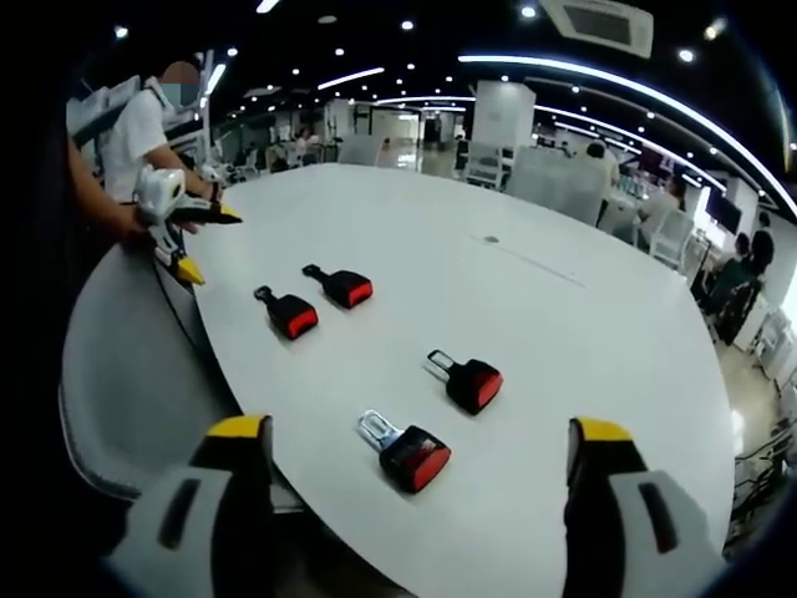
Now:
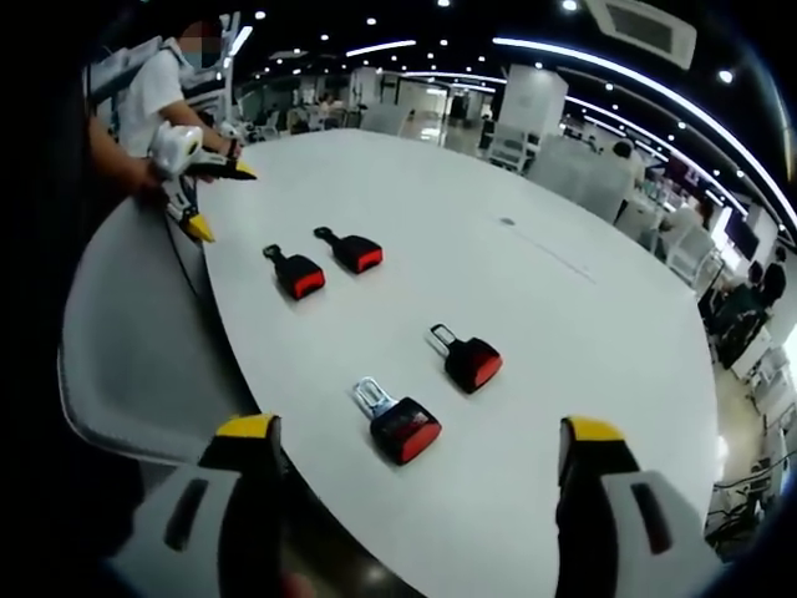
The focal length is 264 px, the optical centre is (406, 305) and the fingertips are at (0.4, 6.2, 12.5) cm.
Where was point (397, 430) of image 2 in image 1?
[406, 459]
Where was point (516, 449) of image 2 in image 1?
[526, 462]
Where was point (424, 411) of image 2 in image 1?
[431, 438]
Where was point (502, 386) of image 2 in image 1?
[505, 403]
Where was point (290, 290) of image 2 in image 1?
[285, 331]
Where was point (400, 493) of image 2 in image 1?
[415, 521]
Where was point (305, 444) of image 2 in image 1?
[316, 481]
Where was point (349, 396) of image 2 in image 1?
[354, 431]
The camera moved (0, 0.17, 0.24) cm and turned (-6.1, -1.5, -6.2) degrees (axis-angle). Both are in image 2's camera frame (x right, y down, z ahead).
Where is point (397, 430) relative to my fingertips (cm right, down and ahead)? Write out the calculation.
Same point in image 1: (406, 459)
Lens distortion: too large to triangulate
Depth by eye: about 19.6 cm
Right of the camera: about -0.8 cm
Down from the camera: about 10.1 cm
From the fingertips = (right, down, depth) - fingertips = (-0.8, 10.1, 19.6) - (0.4, 6.2, 12.5) = (-1.2, 3.9, 7.1) cm
Between the fingers? no
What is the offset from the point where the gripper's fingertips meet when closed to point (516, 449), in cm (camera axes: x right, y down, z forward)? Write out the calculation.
Same point in image 1: (526, 462)
Lens distortion: too large to triangulate
Depth by eye: about 21.6 cm
Right of the camera: about 10.8 cm
Down from the camera: about 14.2 cm
From the fingertips = (right, down, depth) - fingertips = (10.8, 14.2, 21.6) - (0.4, 6.2, 12.5) = (10.4, 8.0, 9.1) cm
Between the fingers? no
